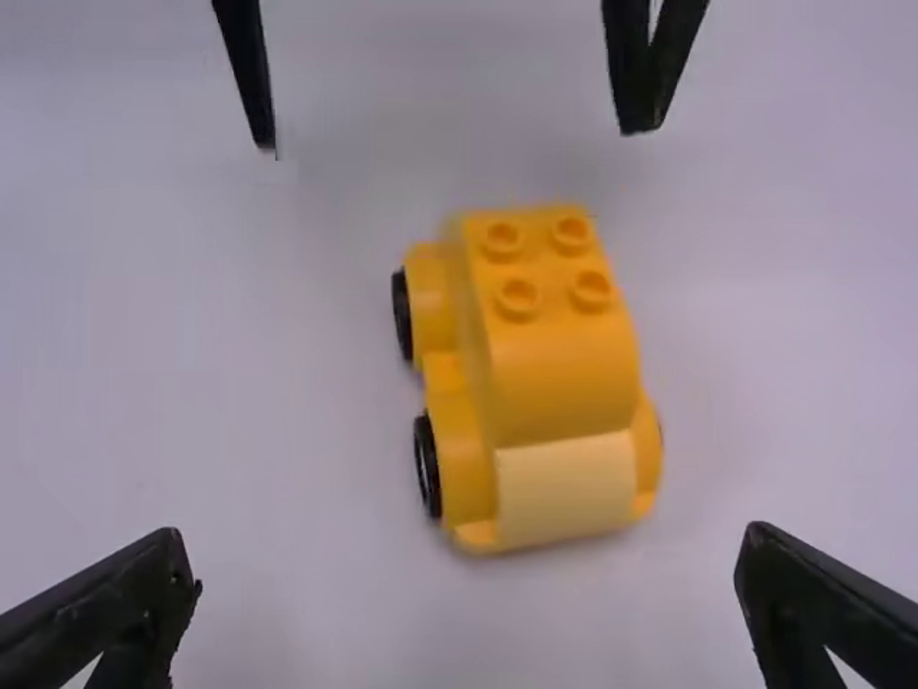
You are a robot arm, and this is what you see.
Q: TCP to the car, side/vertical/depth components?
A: 1.9 centimetres right, 1.6 centimetres up and 3.9 centimetres forward, relative to the hand.
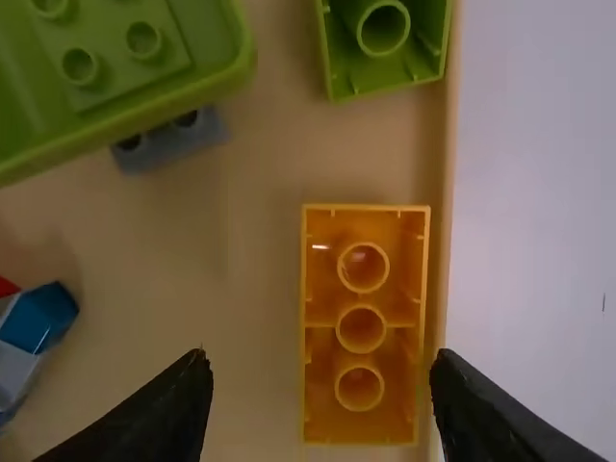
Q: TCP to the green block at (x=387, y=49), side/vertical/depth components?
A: 1.8 centimetres right, 7.3 centimetres up and 3.6 centimetres forward, relative to the hand.
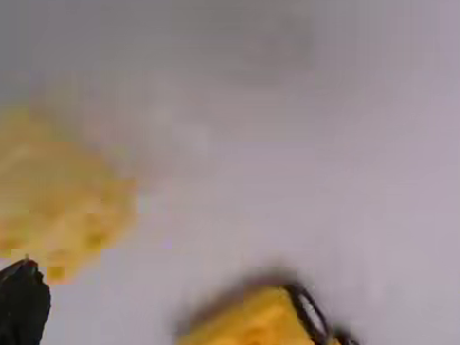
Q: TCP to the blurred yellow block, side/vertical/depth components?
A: 5.9 centimetres left, 0.1 centimetres up and 3.1 centimetres forward, relative to the hand.
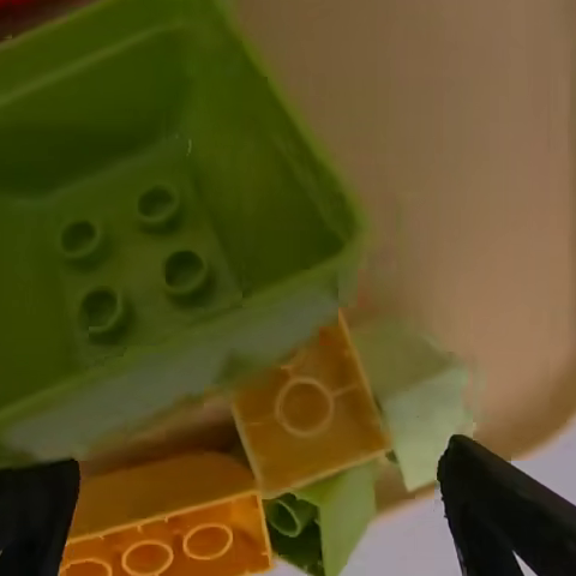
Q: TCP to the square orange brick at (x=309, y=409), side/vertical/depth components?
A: 1.3 centimetres right, 0.1 centimetres up and 1.6 centimetres forward, relative to the hand.
